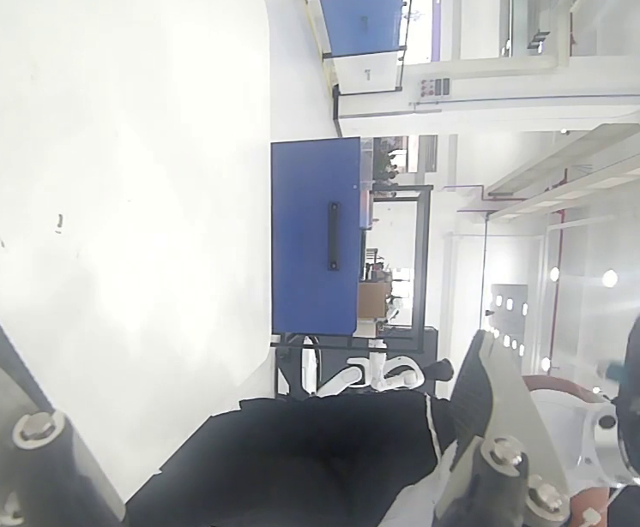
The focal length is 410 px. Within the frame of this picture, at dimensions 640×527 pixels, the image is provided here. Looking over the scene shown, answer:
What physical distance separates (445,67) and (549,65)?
4.270 feet

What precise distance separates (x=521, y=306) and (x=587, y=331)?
1.070 meters

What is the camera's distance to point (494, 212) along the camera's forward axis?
24.887ft

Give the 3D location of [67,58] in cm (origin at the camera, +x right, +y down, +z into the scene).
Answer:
(-15.2, -12.5, 24.3)

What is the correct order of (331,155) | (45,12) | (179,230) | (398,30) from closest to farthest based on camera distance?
(45,12) < (179,230) < (331,155) < (398,30)

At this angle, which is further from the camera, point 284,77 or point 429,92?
point 429,92

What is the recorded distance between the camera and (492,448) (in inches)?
3.25

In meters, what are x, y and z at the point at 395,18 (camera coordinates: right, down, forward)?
(0.836, -2.729, 4.960)

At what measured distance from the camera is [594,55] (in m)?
5.909

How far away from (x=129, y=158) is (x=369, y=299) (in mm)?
735

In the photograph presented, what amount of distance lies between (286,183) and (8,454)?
826 mm

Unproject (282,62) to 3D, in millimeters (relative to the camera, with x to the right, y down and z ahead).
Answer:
(-329, -1726, 3724)

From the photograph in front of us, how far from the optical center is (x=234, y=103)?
1.800 ft

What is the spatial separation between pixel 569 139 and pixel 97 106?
7789 mm

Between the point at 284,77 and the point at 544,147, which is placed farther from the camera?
the point at 544,147

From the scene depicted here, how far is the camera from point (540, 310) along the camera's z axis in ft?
24.498

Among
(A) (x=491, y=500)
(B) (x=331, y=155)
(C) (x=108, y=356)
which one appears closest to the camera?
(A) (x=491, y=500)

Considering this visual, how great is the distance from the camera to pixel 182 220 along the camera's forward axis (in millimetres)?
390

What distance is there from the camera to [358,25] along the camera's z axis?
505.1 centimetres

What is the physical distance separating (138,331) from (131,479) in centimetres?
11.7

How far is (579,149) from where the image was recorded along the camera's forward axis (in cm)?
681.8

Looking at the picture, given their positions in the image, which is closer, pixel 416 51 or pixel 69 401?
pixel 69 401

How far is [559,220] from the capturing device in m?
7.563
